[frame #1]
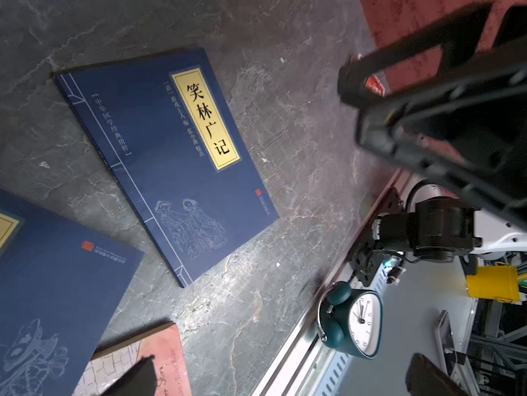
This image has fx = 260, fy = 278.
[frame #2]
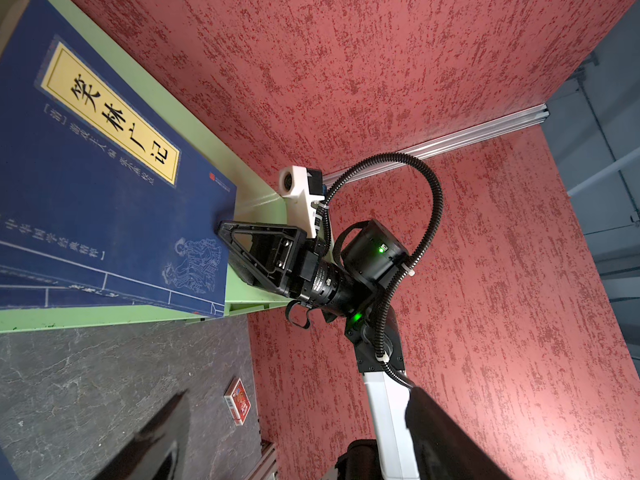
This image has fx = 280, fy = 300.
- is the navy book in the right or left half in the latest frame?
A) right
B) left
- B)
